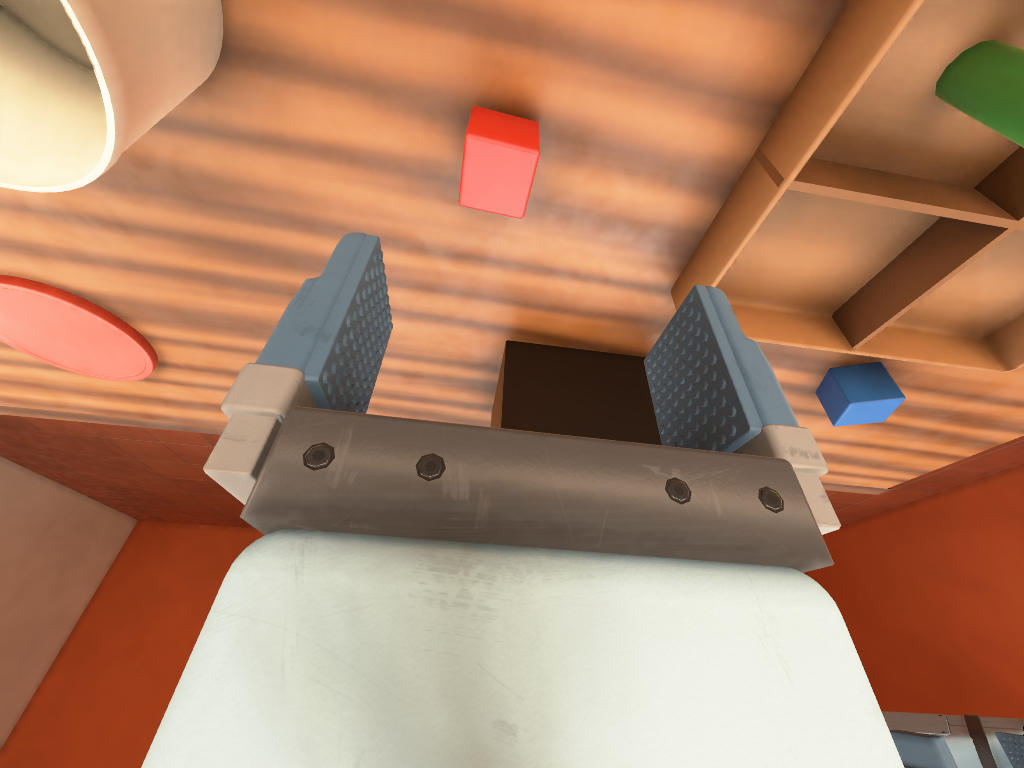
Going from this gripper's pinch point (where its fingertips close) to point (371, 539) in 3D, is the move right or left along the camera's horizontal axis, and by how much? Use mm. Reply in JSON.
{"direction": "left", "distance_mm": 28}

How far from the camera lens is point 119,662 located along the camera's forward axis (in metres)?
3.29

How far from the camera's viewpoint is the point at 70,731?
3017 mm

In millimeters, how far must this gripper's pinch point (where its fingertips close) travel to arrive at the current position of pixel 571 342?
206

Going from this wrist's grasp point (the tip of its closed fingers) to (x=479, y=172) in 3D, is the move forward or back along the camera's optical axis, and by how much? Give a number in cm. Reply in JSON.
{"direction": "forward", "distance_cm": 5.5}

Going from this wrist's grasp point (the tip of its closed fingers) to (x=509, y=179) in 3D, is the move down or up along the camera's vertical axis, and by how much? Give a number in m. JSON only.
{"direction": "up", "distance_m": 0.074}

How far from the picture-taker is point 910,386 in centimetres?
36.4

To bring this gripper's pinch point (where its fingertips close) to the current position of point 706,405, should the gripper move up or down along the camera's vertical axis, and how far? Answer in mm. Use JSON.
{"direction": "down", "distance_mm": 32}

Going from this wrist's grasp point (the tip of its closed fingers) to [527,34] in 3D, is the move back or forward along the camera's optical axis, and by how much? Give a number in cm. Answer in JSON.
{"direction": "forward", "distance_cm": 4.0}

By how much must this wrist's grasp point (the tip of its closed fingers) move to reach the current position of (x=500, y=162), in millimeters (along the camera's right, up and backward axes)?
(-12, 78, -51)

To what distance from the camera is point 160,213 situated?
24.4 centimetres

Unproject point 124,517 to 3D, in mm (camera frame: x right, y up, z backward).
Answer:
(-3821, -1316, -3765)

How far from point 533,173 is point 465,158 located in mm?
33

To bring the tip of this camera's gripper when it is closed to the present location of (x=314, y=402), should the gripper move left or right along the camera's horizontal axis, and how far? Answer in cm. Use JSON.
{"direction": "left", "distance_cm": 5.0}

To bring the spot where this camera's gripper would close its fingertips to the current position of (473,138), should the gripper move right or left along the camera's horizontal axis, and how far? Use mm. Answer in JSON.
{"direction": "left", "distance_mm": 24}

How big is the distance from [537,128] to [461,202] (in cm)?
5.2

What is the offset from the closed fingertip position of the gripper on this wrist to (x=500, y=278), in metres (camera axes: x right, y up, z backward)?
(-0.015, 0.051, -0.148)

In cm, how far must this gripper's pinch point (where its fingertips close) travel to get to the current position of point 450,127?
13.5

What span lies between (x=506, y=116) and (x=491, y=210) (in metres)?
0.04

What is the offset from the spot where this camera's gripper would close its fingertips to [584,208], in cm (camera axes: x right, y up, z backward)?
(3.8, 8.1, -10.4)
